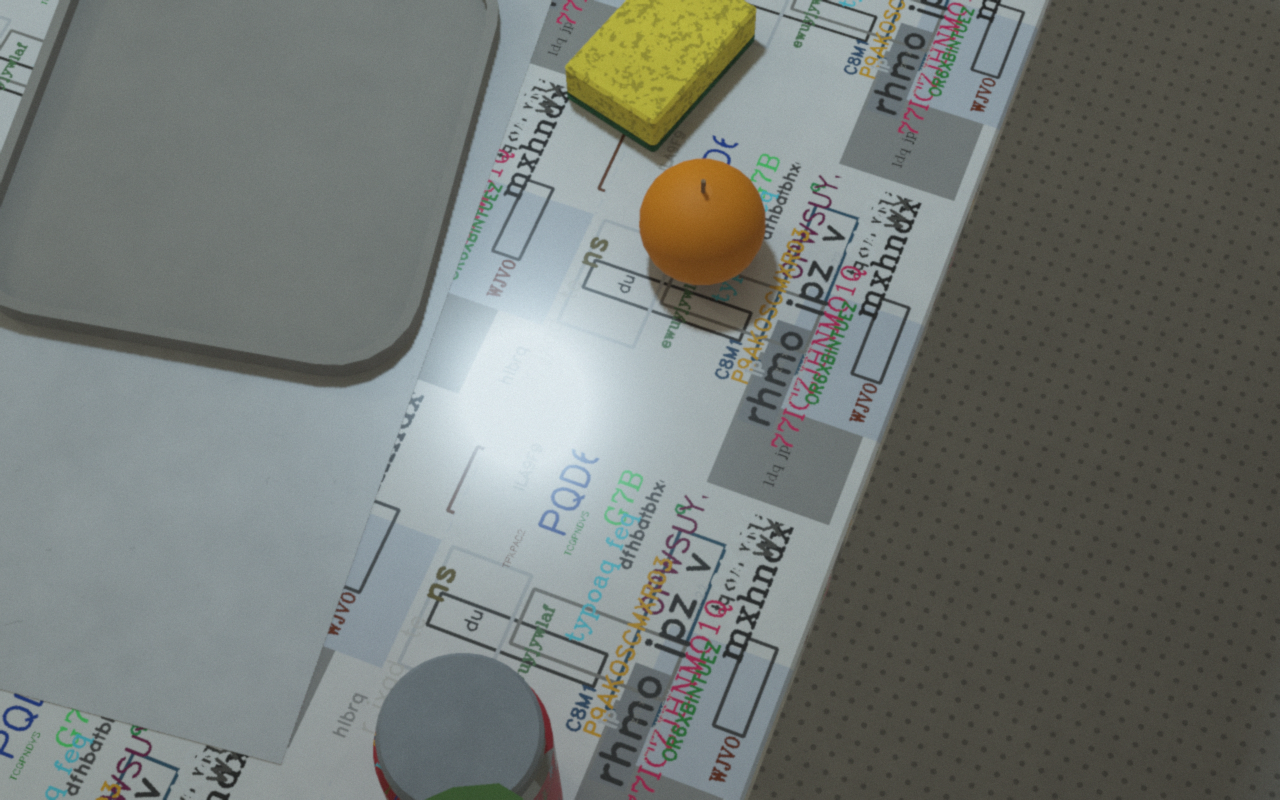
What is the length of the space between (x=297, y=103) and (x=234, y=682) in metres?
0.338

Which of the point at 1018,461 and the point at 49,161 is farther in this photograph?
the point at 1018,461

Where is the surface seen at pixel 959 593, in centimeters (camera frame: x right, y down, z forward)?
(27.7, 16.8, 188.6)

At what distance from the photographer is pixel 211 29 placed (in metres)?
1.238

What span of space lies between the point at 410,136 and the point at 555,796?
0.407 m

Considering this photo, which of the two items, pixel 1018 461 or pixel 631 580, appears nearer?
pixel 631 580

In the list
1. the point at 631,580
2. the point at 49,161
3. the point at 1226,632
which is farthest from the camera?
the point at 1226,632

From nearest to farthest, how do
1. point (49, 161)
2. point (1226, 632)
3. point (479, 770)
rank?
1. point (479, 770)
2. point (49, 161)
3. point (1226, 632)

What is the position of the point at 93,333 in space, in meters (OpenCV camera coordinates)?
(-0.290, -0.035, 1.153)

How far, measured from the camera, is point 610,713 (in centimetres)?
106.2

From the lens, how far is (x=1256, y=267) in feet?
6.638

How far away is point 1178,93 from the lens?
2109 millimetres

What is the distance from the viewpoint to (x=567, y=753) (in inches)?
41.48

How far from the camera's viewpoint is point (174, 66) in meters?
1.227

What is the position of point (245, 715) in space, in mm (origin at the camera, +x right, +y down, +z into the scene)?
(-193, 154, 1063)

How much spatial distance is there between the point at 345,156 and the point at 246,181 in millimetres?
56

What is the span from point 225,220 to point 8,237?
11.8 centimetres

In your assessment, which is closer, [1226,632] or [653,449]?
[653,449]

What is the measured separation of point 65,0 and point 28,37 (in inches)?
1.22

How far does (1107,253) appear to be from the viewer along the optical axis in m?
2.032

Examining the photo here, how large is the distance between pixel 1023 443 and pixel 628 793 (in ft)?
3.214

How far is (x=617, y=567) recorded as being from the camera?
3.594 feet

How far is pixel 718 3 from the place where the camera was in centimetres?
120.8
